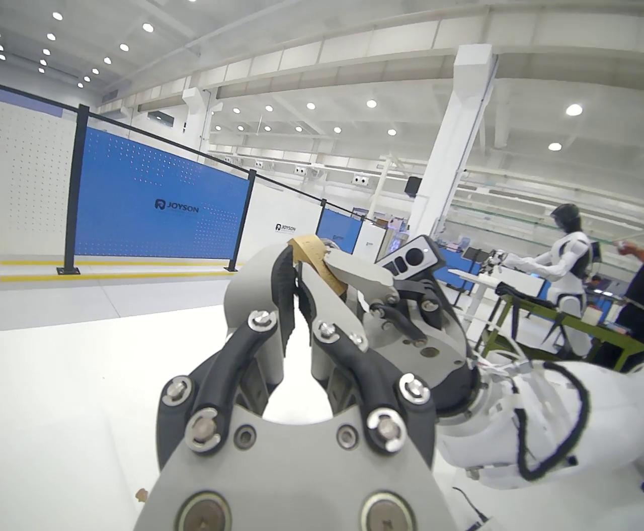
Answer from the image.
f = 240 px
> What's the z-distance of the surface at (243, 220) from the camera?
[1] 5.94 m
[2] 2.71 m
[2] 2.71 m
> Compare the depth of the surface at (82, 377) and the surface at (61, 295); which is closer to the camera?
[1] the surface at (82, 377)
[2] the surface at (61, 295)
[1] the surface at (82, 377)
> Let me know the depth of the surface at (231, 184).
[1] 0.89 m
[2] 1.47 m
[3] 4.04 m
[4] 2.44 m
[4] 2.44 m
> How far away from the viewer does the surface at (267, 154) sit?
[1] 19.13 m
[2] 11.68 m
[3] 7.14 m
[4] 31.33 m
[3] 7.14 m
> Tell me the distance from the camera to the surface at (96, 189).
[1] 0.77 m
[2] 1.65 m
[2] 1.65 m
> Distance of the surface at (378, 254) from the lens?
[1] 5.54 m
[2] 2.70 m
[1] 5.54 m
